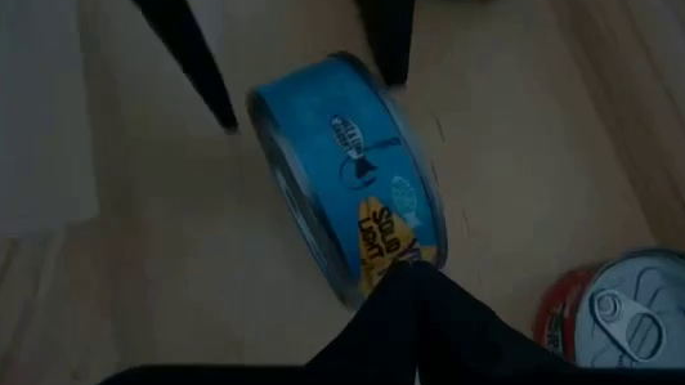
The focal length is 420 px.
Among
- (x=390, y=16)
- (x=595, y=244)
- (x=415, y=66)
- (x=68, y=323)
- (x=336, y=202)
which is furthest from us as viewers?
(x=415, y=66)

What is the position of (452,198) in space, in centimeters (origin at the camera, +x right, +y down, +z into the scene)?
(5.3, 0.3, 19.8)

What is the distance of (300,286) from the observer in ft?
0.589

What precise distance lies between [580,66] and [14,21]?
29.3 cm

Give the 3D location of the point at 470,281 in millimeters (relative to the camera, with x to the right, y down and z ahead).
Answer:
(58, 40, 185)

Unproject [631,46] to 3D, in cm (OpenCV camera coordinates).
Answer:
(17.2, -8.7, 23.7)

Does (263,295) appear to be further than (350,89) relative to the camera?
Yes

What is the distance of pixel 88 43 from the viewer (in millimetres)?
211

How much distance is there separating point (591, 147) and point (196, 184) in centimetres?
20.0

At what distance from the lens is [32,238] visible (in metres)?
0.179

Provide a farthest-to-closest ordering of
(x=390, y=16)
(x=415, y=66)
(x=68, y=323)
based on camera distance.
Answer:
(x=415, y=66), (x=68, y=323), (x=390, y=16)

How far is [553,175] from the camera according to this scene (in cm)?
20.6

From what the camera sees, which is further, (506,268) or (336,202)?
(506,268)

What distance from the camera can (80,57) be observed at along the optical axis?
20.8 centimetres

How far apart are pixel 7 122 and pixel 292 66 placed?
13.0 centimetres

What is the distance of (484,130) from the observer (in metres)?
0.211

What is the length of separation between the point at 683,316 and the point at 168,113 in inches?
9.41

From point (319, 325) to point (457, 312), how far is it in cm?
11.2

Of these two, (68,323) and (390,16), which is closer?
(390,16)

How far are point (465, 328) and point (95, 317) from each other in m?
0.160

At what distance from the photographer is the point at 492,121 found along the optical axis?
0.213 m

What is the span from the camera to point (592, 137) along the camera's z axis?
215 millimetres

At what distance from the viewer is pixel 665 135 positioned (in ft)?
0.717
